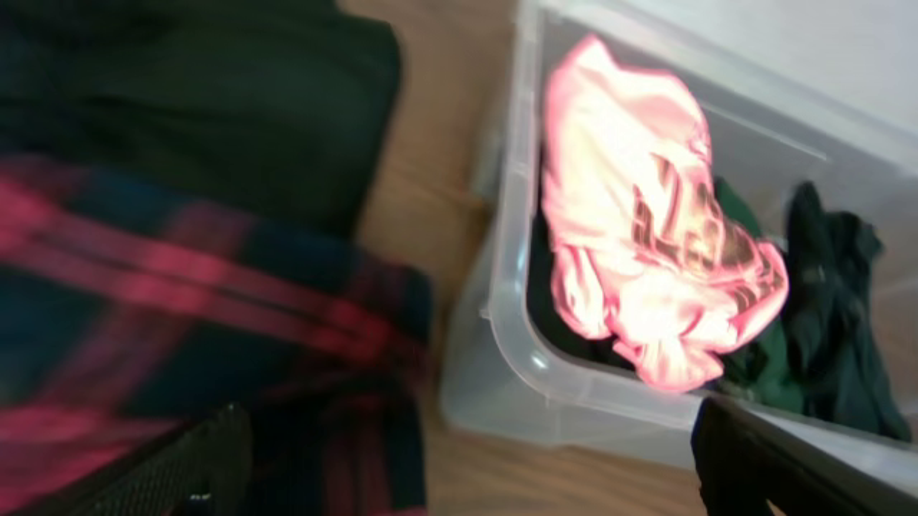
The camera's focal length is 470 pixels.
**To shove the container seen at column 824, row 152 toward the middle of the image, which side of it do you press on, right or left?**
right

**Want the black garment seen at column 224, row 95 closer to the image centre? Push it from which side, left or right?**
left

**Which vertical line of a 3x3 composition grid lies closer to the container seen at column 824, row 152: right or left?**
right

